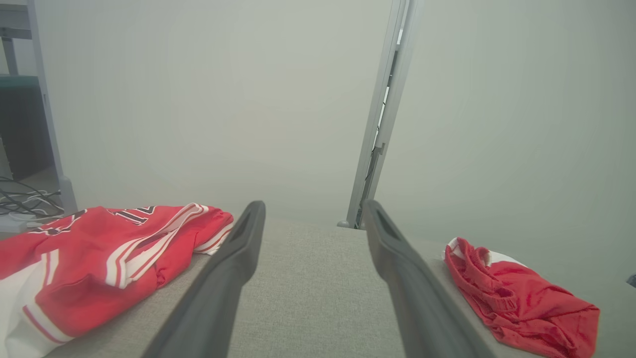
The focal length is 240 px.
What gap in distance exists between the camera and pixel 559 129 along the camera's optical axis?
65.0 cm

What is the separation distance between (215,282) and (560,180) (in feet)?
3.223

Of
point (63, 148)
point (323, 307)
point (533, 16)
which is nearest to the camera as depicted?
point (323, 307)

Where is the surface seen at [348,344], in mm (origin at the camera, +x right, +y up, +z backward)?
(30, -154, -242)

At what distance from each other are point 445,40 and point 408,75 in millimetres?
117

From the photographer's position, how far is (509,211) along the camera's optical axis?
0.740 m

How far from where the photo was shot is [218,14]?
1.909 ft

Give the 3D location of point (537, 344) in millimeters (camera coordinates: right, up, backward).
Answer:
(239, -168, -252)

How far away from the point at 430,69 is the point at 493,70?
16.5 centimetres

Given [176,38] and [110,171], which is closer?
[176,38]

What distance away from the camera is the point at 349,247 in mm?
412

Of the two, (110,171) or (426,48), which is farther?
(110,171)

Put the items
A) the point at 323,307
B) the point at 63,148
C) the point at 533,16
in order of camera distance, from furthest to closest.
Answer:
the point at 63,148
the point at 533,16
the point at 323,307

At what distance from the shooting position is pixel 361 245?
0.425 meters

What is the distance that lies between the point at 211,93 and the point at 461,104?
0.670m

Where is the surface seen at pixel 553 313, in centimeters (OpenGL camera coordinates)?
(26.9, -14.0, -26.5)

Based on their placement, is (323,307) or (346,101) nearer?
(323,307)

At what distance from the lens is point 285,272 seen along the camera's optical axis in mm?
325

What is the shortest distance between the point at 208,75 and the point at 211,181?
0.975 ft

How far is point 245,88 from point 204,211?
42.9 centimetres

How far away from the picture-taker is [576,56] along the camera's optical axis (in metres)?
0.585

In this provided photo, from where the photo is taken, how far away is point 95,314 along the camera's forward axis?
0.656 feet

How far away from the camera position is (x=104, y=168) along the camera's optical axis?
0.737 m
